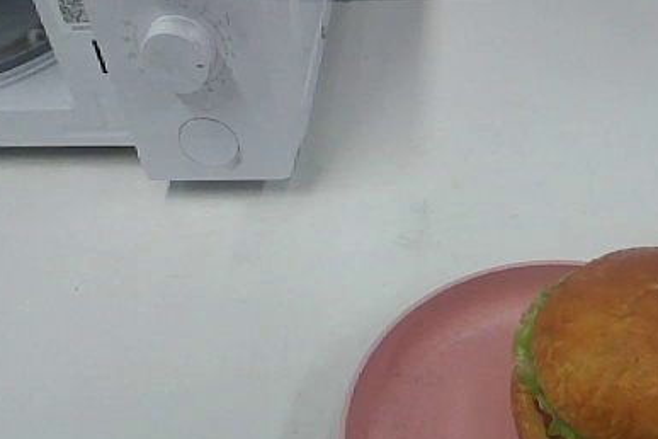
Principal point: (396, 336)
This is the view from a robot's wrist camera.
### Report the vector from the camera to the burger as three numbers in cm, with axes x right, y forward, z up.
9.7, 32.4, -1.5

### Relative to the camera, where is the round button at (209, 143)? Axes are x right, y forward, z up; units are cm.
-11.2, 51.0, 11.4

